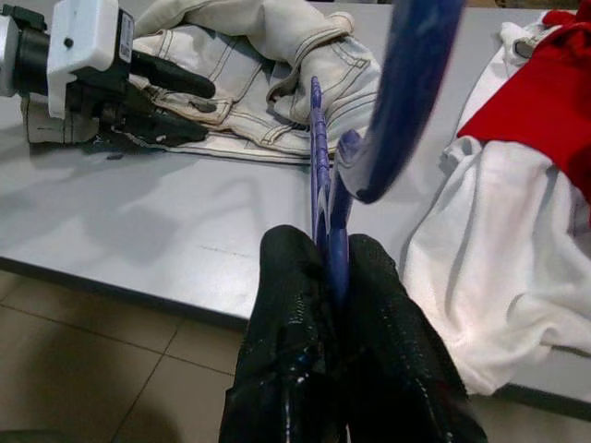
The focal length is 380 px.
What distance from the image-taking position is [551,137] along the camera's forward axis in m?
0.22

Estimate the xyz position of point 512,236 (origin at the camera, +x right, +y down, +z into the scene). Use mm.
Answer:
(113, 10, 192)

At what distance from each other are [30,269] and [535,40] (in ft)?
1.60

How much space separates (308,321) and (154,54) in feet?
1.11

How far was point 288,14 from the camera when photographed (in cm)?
30.0

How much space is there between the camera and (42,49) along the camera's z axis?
9.53 inches

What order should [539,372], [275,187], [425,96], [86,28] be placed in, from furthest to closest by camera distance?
[275,187]
[86,28]
[539,372]
[425,96]

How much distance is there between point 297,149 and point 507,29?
0.37 meters

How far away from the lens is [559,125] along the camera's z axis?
0.732ft

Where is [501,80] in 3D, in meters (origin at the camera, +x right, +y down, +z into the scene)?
(0.205, -0.135, 0.364)

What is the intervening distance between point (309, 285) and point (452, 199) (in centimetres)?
16.1

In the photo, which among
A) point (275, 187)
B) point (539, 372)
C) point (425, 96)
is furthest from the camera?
point (275, 187)

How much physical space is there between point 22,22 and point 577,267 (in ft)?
1.14

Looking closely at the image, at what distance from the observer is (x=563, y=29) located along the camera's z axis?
268 mm

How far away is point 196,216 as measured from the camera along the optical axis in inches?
10.26

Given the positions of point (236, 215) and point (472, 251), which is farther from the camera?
point (236, 215)

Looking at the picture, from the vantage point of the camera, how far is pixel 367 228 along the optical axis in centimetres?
24.0

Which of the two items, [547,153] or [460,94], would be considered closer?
[547,153]

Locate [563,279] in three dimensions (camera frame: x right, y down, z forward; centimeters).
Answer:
(12.7, 2.9, 17.4)

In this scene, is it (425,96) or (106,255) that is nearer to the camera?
(425,96)

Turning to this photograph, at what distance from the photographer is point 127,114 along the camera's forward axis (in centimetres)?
27.3

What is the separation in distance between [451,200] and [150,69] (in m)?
0.25

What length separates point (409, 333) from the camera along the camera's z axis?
0.200ft
